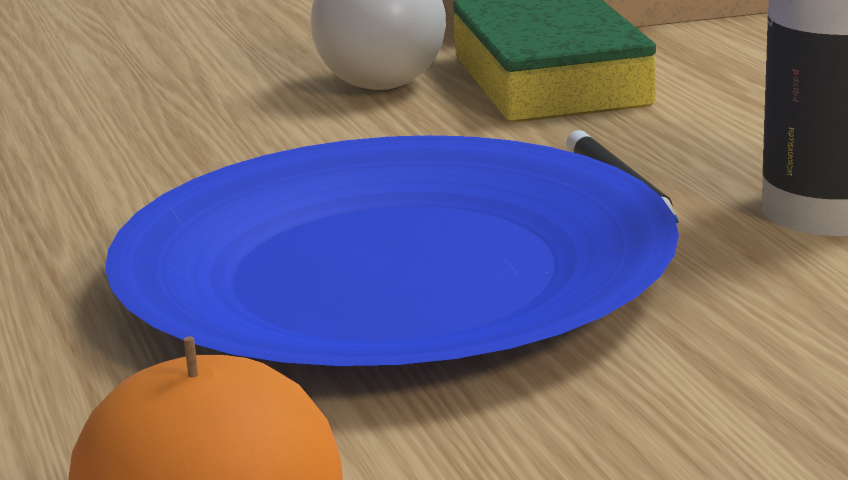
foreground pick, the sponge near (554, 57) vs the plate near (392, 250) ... plate
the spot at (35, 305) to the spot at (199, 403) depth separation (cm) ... 20.6
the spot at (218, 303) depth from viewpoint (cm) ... 58.1
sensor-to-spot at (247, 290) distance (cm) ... 59.9
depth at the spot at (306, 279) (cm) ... 60.5
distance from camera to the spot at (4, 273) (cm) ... 63.4
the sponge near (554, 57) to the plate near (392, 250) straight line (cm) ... 17.1
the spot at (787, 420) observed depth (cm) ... 50.2
